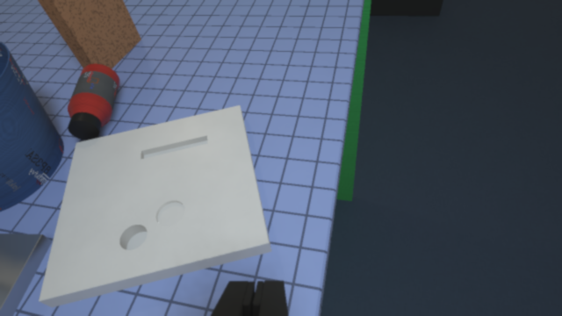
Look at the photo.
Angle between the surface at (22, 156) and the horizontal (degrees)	81
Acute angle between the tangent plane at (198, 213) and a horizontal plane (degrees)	0
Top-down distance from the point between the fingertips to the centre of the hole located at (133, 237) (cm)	15.6
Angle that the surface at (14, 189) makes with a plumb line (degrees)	9
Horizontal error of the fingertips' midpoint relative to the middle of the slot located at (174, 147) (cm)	21.9
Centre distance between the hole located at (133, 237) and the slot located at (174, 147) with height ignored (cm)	9.9
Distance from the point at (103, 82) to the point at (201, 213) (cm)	22.0
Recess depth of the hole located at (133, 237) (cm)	1.3
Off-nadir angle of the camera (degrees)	40
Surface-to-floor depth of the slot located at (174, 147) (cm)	0.7
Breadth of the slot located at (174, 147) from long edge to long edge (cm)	1.1
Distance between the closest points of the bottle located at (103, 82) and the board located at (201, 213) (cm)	0.9
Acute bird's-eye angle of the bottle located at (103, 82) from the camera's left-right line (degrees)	82
